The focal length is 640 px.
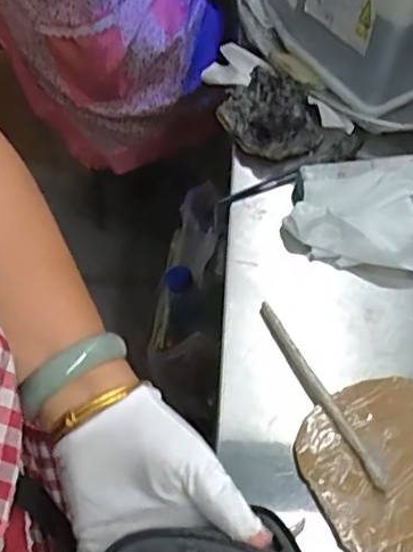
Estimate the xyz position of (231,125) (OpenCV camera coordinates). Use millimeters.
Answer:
(28, -161, 713)

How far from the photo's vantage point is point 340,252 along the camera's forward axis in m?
0.620

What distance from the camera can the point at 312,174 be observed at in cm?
66.8

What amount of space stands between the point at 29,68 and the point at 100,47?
16.7cm

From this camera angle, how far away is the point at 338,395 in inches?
21.27

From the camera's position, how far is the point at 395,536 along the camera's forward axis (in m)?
0.471

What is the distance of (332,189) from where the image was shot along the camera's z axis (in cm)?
65.2

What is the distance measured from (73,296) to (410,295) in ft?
1.229

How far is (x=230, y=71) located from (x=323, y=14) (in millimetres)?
129

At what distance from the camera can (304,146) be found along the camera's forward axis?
0.713 meters

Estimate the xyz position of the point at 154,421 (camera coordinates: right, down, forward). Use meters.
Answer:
(-0.028, 0.079, 0.337)

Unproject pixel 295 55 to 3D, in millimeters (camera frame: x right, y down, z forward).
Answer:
(105, -255, 772)

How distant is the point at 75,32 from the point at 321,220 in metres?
0.674

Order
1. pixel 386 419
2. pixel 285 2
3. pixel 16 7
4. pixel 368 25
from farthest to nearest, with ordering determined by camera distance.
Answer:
1. pixel 16 7
2. pixel 285 2
3. pixel 368 25
4. pixel 386 419

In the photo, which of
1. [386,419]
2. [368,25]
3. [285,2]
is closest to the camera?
[386,419]

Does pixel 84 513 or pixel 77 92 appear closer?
pixel 84 513

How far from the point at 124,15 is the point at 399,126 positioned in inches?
23.22

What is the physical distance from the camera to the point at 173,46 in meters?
1.145

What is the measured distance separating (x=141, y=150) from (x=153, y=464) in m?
1.074

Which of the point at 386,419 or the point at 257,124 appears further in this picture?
the point at 257,124

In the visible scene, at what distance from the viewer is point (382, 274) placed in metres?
0.641

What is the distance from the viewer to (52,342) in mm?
358
